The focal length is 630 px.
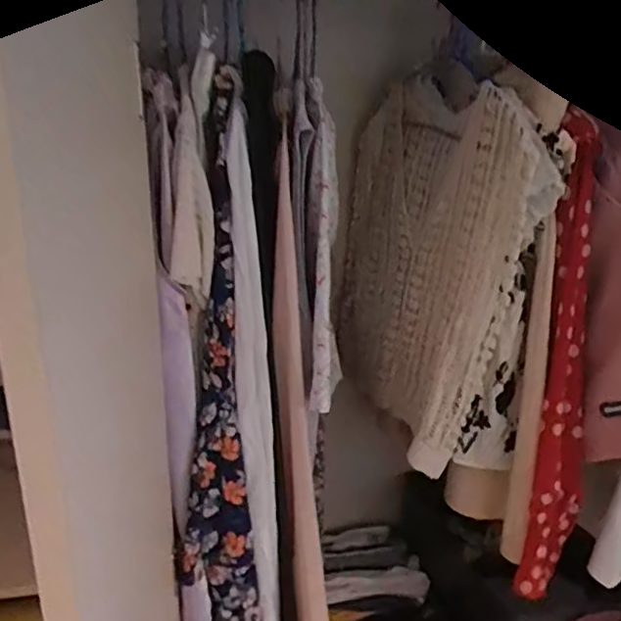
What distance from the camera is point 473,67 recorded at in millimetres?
929

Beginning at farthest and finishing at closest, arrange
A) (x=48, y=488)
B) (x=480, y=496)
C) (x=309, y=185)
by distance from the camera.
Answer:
(x=480, y=496)
(x=309, y=185)
(x=48, y=488)

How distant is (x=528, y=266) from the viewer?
2.767 ft

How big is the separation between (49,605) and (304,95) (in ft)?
1.97

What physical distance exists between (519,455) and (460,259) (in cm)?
29.0

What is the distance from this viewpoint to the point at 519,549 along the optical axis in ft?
2.88

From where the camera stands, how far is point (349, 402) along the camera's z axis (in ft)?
4.09

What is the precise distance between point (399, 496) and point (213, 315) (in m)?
0.80

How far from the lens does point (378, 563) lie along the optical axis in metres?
1.32

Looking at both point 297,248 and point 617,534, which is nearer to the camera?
point 297,248

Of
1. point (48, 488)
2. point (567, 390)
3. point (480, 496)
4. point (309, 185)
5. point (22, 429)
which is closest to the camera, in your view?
point (22, 429)

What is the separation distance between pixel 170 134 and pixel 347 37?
1.788 ft

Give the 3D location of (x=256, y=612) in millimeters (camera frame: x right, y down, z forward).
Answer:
(-69, 382, 798)

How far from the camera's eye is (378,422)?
1284mm

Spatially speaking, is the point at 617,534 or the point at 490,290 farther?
the point at 617,534

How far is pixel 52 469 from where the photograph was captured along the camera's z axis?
0.29m

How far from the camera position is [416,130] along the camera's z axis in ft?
3.29

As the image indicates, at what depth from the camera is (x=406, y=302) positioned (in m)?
1.01

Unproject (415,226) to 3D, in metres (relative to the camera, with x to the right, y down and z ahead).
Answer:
(0.165, -0.131, 0.988)

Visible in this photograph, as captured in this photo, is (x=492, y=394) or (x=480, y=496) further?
(x=480, y=496)

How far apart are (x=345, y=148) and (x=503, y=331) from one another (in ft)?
1.60

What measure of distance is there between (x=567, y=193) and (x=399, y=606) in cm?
86.0

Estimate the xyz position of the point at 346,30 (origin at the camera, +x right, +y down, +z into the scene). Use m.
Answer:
(0.063, -0.491, 1.106)
